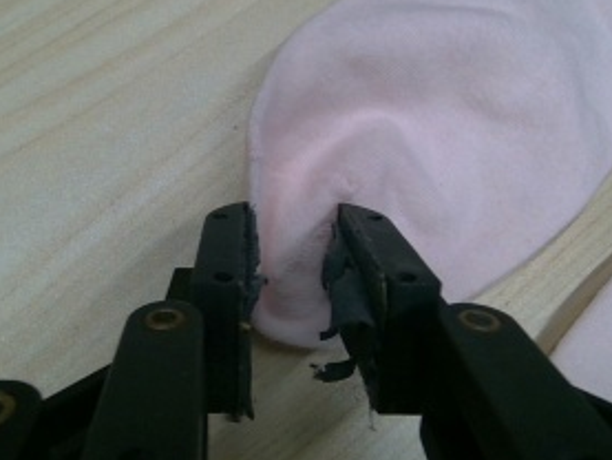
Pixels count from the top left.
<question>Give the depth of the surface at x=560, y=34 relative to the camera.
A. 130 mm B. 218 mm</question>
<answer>A. 130 mm</answer>
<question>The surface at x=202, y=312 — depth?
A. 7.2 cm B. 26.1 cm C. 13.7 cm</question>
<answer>A. 7.2 cm</answer>
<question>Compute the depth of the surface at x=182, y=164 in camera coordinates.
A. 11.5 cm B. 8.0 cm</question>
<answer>A. 11.5 cm</answer>
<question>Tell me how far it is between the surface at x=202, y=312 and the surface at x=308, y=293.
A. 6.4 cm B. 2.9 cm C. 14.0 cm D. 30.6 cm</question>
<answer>B. 2.9 cm</answer>
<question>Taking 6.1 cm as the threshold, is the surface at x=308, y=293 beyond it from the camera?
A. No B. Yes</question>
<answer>B. Yes</answer>
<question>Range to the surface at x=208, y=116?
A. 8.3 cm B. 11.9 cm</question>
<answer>B. 11.9 cm</answer>
